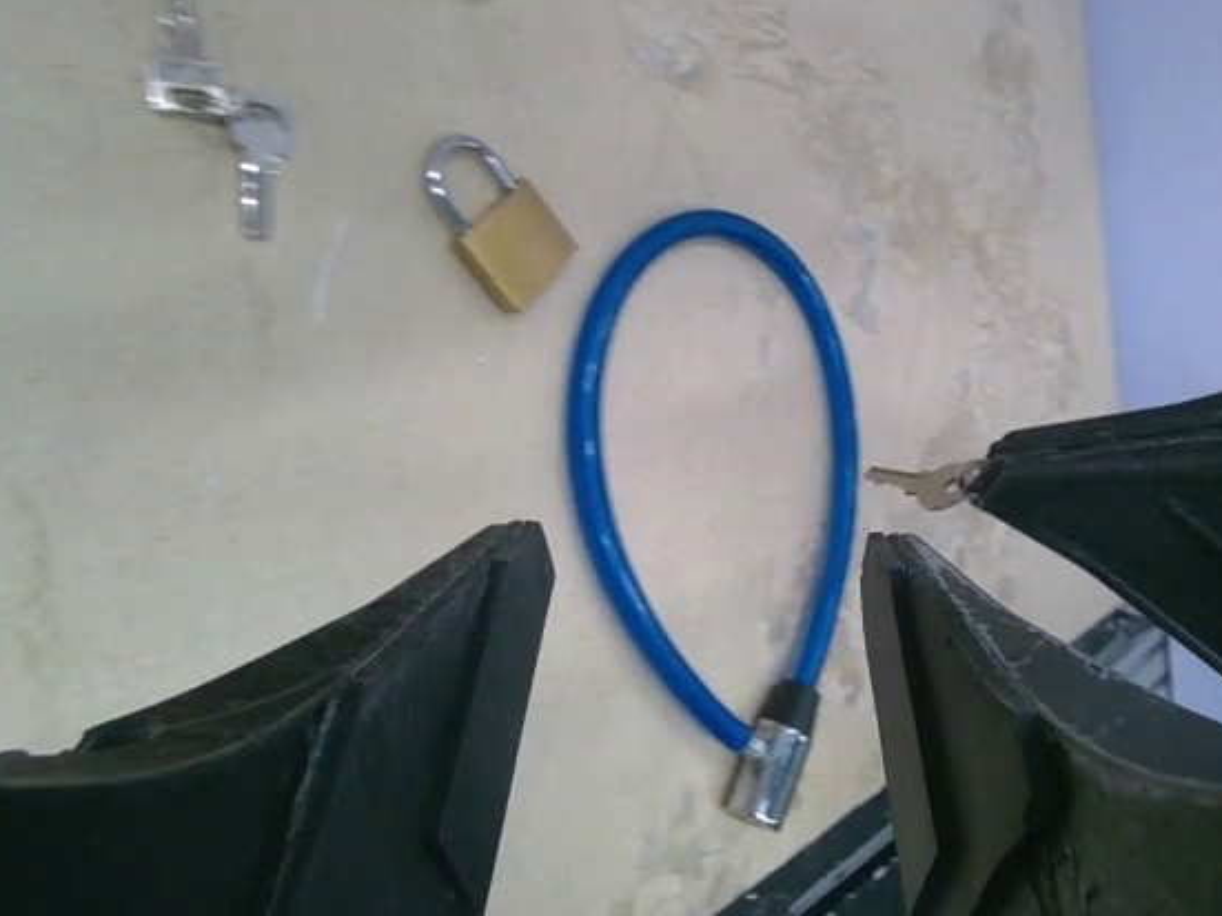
1. Measured horizontally, which is nearer the right border of the photo: the silver shackle or the small key at [258, 127]?
the silver shackle
2. Turn the picture a full 360 degrees. Is the brass padlock now to the right or left of the small key at [258, 127]?
right
